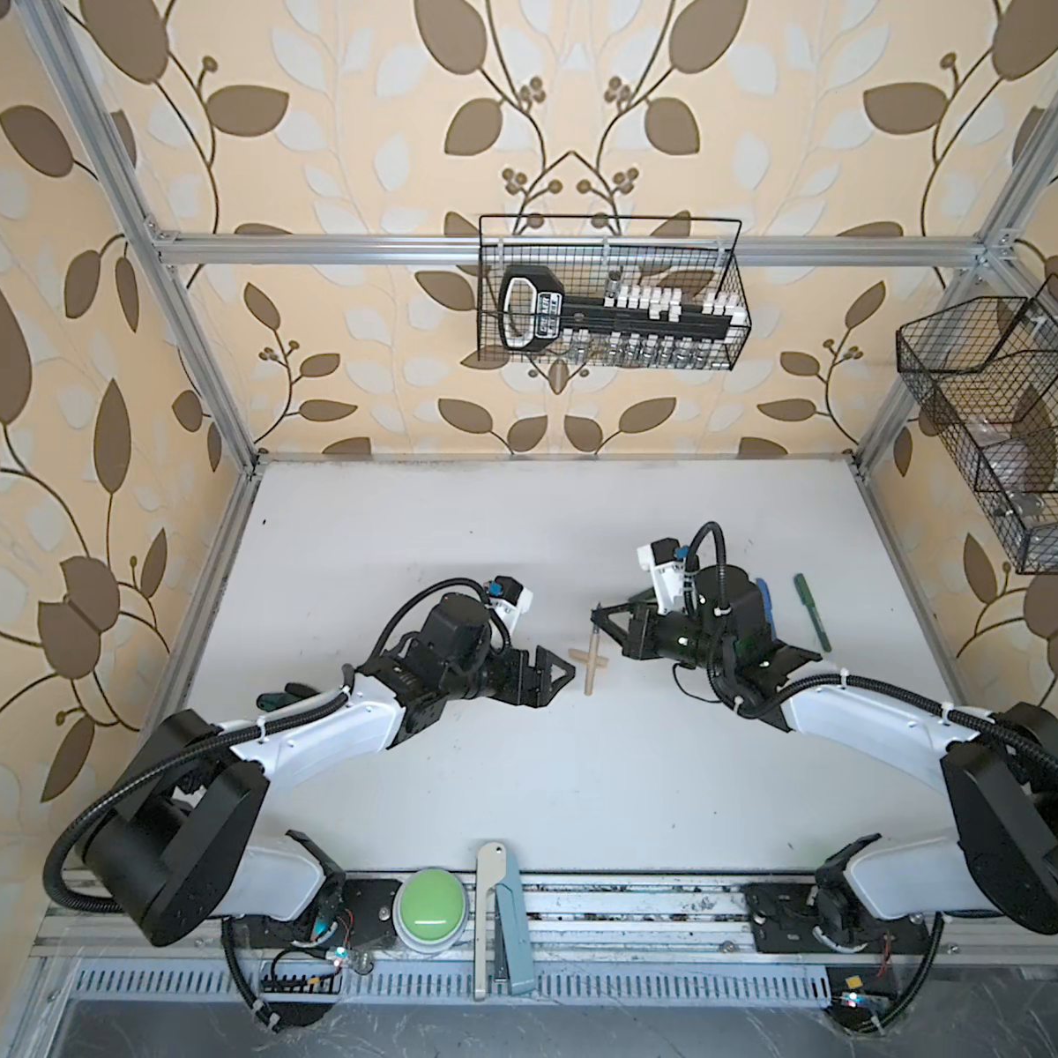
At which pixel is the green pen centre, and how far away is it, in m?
(800, 581), 1.046 m
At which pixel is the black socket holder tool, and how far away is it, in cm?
(533, 311), 84.8 cm
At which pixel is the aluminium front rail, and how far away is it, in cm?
(583, 916), 76.3 cm
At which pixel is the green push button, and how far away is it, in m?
(430, 907), 0.738 m
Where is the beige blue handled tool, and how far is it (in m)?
(498, 875), 0.746 m
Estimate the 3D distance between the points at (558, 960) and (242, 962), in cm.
35.3
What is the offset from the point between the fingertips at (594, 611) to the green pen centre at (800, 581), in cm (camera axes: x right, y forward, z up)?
35.5, 19.4, 2.2
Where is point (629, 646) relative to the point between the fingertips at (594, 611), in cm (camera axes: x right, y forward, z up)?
2.9, -9.6, -2.8
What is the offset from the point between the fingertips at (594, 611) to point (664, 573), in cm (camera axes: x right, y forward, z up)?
7.7, -6.3, 5.5
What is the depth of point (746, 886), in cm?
77.7
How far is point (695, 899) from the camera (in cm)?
76.6
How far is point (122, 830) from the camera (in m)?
0.447
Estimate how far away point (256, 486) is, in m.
1.202
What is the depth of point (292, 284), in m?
0.996
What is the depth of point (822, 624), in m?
0.992
